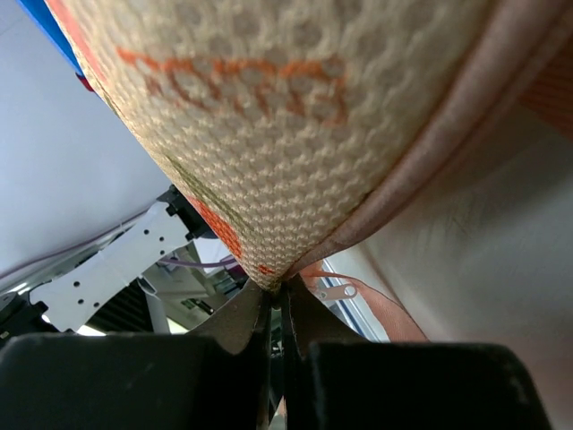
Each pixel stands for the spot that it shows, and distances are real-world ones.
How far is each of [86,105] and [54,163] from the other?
15.1 cm

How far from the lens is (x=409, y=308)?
167 mm

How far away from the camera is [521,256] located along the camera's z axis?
7.9 cm

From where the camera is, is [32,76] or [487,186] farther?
[32,76]

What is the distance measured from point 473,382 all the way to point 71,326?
0.48 metres

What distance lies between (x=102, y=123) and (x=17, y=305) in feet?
1.45

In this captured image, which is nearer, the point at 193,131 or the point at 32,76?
the point at 193,131

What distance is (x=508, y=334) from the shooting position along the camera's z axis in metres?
0.10

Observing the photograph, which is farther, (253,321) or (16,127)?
(16,127)

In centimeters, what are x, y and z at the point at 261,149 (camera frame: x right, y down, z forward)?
(-0.4, -1.3, 6.4)

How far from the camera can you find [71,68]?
617 millimetres

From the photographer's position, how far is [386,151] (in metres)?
0.06

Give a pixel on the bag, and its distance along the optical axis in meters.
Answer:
[286, 135], 0.061 meters

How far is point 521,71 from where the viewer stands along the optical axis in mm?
50

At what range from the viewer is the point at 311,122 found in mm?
59

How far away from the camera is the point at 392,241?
0.464 ft

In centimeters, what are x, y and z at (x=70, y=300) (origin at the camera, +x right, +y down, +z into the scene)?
(-25.6, 9.7, 41.4)
